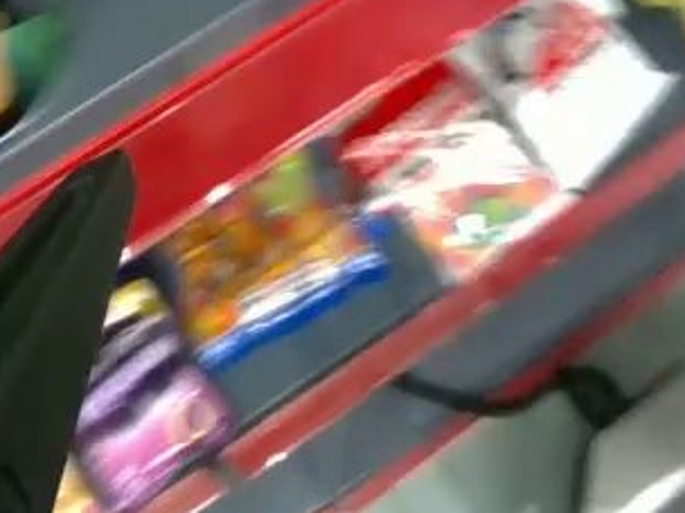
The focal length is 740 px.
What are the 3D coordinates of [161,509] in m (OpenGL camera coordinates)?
(-0.142, -0.199, -0.598)

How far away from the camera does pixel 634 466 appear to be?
81.9cm

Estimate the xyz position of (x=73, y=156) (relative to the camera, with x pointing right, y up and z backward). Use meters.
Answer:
(-0.077, 0.029, -0.213)

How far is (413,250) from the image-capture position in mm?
609

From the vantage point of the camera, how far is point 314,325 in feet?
1.973

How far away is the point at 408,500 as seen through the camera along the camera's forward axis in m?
0.997

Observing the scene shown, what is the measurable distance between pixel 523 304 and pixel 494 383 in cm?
11.2

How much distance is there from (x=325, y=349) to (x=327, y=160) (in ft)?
0.519

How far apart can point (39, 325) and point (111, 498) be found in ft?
1.790

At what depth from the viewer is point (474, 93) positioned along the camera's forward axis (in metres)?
0.608

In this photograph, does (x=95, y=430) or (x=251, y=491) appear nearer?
(x=95, y=430)

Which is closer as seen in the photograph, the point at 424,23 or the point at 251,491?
the point at 424,23

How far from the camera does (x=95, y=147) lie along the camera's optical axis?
21.3 centimetres

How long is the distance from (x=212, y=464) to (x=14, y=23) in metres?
0.454

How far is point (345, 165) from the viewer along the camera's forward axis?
2.023 ft

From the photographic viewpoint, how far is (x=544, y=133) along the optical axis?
60.9 centimetres

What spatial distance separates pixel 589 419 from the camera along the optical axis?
3.165 feet

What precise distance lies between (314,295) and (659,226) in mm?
617

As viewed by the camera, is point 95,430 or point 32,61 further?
point 95,430

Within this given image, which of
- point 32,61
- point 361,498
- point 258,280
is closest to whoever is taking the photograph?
point 32,61

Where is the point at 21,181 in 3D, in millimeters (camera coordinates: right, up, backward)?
(-92, 22, -214)

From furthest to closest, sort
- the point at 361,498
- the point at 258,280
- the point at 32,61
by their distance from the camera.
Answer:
the point at 361,498
the point at 258,280
the point at 32,61

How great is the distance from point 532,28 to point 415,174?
0.539ft
